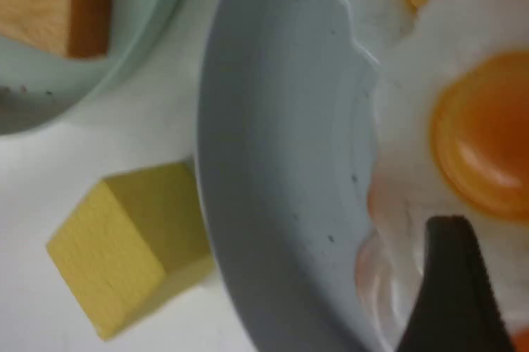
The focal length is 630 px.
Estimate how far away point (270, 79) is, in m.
0.195
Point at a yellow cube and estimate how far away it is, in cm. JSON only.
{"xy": [129, 251], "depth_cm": 18.3}
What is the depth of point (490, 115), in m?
0.149
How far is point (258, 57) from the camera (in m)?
0.194
